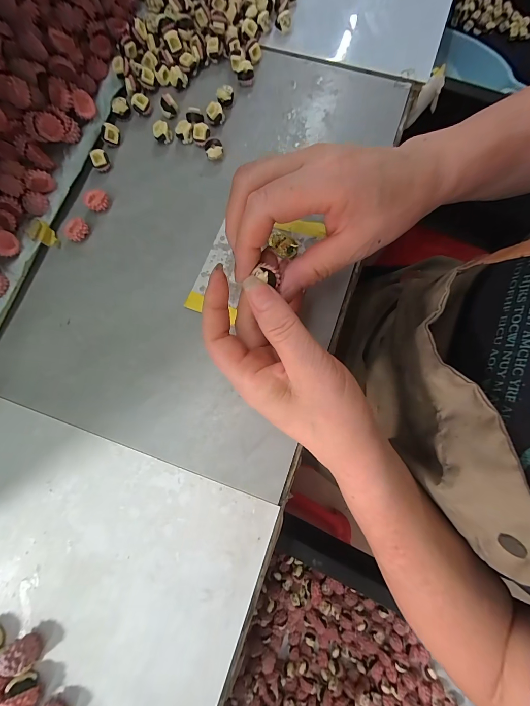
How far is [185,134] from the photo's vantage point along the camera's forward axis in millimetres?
272

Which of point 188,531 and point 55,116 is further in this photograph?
point 55,116

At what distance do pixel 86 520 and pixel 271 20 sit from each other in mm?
493

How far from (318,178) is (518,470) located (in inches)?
7.30

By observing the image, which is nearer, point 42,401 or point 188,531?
point 188,531

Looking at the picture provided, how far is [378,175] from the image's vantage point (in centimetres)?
15.8

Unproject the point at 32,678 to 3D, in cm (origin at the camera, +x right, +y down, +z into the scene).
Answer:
(-15.8, 22.2, 20.0)

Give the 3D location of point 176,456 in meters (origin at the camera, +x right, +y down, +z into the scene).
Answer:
(-0.069, 0.080, 0.230)

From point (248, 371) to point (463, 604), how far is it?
206 mm

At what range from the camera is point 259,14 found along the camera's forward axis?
286 mm

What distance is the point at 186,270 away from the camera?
25.8 centimetres

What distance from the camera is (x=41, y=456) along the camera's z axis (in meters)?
0.23

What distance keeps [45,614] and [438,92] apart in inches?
21.65

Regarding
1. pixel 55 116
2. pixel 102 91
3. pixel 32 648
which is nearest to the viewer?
pixel 32 648

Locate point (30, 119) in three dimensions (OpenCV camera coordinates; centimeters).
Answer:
(-19.1, -19.0, 24.0)

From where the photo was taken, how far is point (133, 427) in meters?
0.23

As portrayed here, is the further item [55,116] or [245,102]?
[245,102]

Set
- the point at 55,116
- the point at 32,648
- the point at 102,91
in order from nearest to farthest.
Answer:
the point at 32,648
the point at 55,116
the point at 102,91

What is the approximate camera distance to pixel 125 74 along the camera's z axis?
0.909ft

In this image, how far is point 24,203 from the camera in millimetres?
248

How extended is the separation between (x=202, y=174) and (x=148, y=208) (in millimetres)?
59

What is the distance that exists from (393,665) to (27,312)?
2.166 ft

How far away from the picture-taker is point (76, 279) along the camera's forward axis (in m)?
0.26
